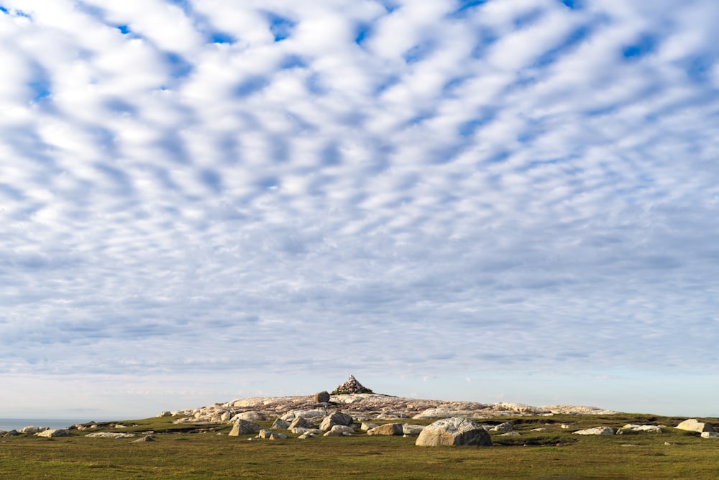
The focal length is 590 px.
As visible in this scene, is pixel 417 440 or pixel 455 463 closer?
pixel 455 463

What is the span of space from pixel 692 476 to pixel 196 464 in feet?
110

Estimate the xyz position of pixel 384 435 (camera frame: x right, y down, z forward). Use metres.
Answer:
(3.06, 24.10, 72.75)

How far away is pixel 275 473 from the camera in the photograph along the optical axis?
38.0 m

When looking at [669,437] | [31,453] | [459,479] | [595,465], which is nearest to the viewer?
[459,479]

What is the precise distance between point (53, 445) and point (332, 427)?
33451 mm

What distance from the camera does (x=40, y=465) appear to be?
140 ft

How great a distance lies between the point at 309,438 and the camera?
7112 cm

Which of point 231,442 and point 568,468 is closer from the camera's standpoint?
point 568,468

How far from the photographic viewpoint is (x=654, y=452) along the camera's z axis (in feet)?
167

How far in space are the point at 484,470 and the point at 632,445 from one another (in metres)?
27.5

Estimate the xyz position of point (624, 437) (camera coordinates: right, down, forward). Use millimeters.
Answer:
(29900, 22232, 66625)

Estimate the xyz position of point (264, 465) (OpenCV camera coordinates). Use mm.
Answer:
(-6873, 16288, 42594)

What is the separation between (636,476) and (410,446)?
90.1 feet

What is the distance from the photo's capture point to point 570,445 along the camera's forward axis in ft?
197

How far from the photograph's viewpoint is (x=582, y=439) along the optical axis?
210 ft

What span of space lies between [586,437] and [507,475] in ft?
110

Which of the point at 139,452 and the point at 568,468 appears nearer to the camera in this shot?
the point at 568,468

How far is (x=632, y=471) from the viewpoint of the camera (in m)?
38.9

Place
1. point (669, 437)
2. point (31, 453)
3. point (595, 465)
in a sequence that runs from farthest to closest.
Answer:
point (669, 437) → point (31, 453) → point (595, 465)

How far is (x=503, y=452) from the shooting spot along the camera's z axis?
175ft

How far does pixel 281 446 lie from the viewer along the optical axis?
6172cm

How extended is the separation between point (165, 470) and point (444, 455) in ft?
76.2
